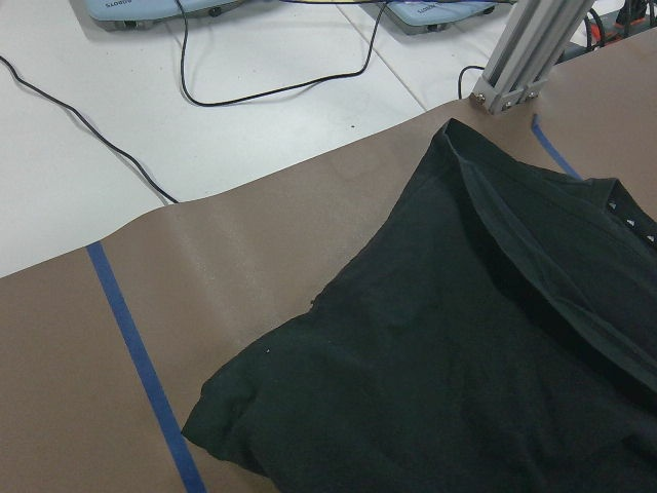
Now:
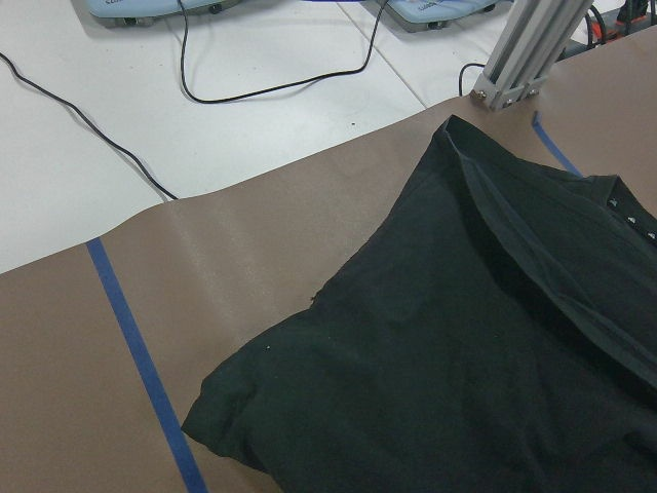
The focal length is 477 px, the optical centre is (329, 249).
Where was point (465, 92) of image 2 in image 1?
[464, 95]
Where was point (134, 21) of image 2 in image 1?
[135, 24]
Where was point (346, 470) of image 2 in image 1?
[345, 474]
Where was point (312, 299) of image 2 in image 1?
[312, 302]
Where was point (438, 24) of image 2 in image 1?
[438, 26]
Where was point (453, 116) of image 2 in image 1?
[452, 119]
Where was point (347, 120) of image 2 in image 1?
[347, 123]
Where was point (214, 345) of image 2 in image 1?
[213, 349]
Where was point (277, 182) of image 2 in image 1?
[277, 185]
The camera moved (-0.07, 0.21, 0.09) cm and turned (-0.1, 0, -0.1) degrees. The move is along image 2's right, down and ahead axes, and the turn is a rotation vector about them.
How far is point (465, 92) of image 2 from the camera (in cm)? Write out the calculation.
In image 1: (464, 95)
Lens distortion: small
Without the rotation = (464, 95) rotated by (0.1, 0, 0.1) degrees = (464, 94)
Shift in y = 94 - 92 = 2 px, too small to triangulate
Estimated depth ≈ 60.1 cm
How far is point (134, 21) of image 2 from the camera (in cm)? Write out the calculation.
In image 1: (135, 24)
Lens distortion: small
Without the rotation = (135, 24) rotated by (0.1, 0, 0.1) degrees = (135, 23)
Shift in y = 23 - 21 = 2 px, too small to triangulate
Estimated depth ≈ 60.9 cm
